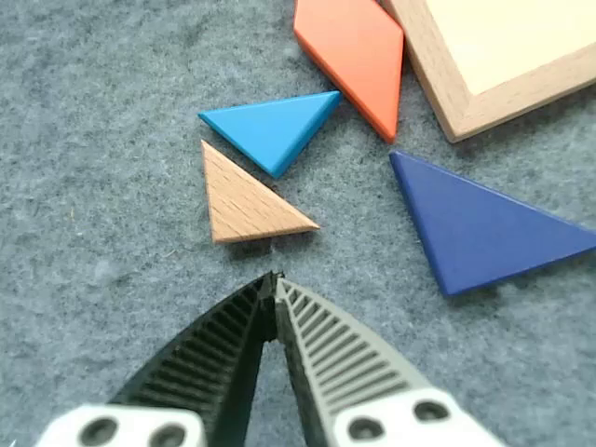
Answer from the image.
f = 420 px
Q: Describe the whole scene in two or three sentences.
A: Flat puzzle-like pieces are spread on a grey, felt-like surface: a light blue triangle, a plain wooden triangle, a dark blue triangle and an orange parallelogram. The corner of a wooden-framed tray shows at the upper right. Two dark ribbed gripper fingers with white mounts reach in from the bottom edge.
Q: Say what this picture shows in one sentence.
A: A gripper's ribbed fingers point toward several colourful flat geometric pieces lying on a grey felt-like surface beside the corner of a wooden tray.
Q: Find the real distance, not the image one, between pixel (508, 259) and pixel (84, 399). Give it in centimeters. Answer in JSON.
A: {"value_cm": 14.6}
Q: What distance is there between the light blue triangle located at (273, 128) and the plain wooden triangle located at (244, 199), in centimeters? Answer in JSON.
A: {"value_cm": 2.5}
Q: Is pixel (260, 197) more than 6 centimetres from where the picture was taken? Answer in JSON.
A: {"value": true}
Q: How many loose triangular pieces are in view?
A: Three
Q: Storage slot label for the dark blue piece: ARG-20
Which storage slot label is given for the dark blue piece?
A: ARG-20
